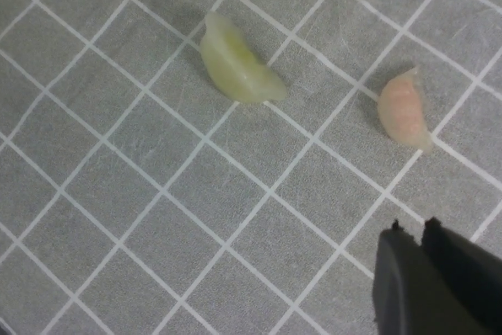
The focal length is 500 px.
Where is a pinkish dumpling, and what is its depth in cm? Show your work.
Pixel: (401, 111)
Edges: (395, 77), (409, 146)
Size in the image = sqrt((409 - 395)^2 + (146 - 77)^2) = 70 px
True size: about 3.8 cm
Distance from the camera = focal length * true size / size in the image = 500 * 3.8 / 70 = 27.1 cm
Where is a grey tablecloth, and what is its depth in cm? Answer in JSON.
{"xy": [74, 131], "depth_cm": 30.5}
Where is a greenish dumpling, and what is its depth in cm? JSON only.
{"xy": [239, 70], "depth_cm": 27.5}
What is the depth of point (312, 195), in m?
0.278
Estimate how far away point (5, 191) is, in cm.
30.7
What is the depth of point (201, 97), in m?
0.297
